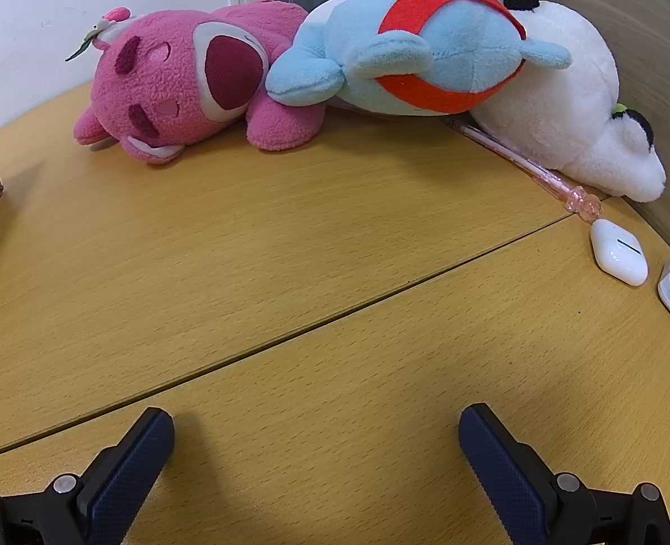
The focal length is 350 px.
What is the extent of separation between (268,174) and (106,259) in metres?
0.10

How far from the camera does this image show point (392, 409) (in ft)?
0.35

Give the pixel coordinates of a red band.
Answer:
(406, 12)

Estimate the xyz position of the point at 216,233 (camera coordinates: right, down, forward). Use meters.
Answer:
(-0.057, -0.019, 0.159)

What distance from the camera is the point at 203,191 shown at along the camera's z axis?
7.16 inches

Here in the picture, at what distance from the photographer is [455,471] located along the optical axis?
0.300 feet

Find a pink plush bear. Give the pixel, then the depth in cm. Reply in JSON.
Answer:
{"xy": [180, 88], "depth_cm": 16.4}

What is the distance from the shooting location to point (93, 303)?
127 millimetres

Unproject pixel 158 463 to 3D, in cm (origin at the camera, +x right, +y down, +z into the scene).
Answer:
(-5.2, 5.5, 8.0)

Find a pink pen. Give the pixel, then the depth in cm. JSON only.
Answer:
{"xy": [527, 166], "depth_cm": 21.7}

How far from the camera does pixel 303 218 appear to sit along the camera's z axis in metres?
0.17

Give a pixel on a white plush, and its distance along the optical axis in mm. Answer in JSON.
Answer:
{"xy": [572, 121], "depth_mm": 171}

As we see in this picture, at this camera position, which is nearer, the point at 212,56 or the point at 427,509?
the point at 427,509

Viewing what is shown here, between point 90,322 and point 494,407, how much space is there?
0.17 metres

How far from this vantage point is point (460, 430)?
0.10m

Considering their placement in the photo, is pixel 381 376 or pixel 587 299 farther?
pixel 587 299

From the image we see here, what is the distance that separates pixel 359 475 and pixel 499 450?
4.2 centimetres

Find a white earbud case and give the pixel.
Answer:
(618, 252)

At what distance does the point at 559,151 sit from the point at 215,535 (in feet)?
0.92

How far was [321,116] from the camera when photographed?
0.686 feet

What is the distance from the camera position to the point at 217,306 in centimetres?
13.0

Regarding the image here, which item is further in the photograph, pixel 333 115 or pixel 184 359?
pixel 333 115
